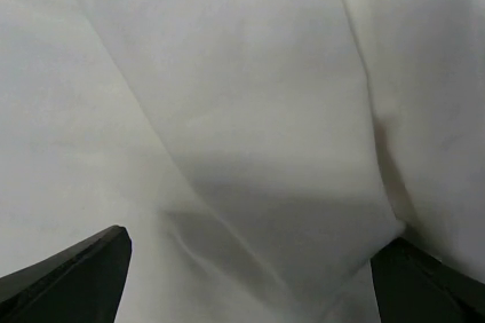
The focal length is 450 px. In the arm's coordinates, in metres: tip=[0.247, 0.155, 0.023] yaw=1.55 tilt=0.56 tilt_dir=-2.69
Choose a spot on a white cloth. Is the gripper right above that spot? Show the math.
White cloth: pixel (165, 84)
Going straight down, the gripper lands at: (255, 229)
Gap right in the picture ≈ -0.029 m
Gap up in the picture ≈ 0.048 m
Picture right, in the arm's axes = (cos(yaw), sin(yaw)) = (cos(1.55), sin(1.55)) = (0.021, 1.000)
Picture up, in the arm's axes = (-sin(yaw), cos(yaw)) = (-1.000, 0.021)
Move = gap right × picture right + gap up × picture up = -0.029 × (0.021, 1.000) + 0.048 × (-1.000, 0.021) = (-0.049, -0.028) m
Goal = tip + move = (0.247, 0.155) + (-0.049, -0.028) = (0.198, 0.127) m
Length of the move = √((-0.049)² + (-0.028)²) = 0.056 m
Lined up (within 0.02 m)? 0.056 ≥ 0.02, so no
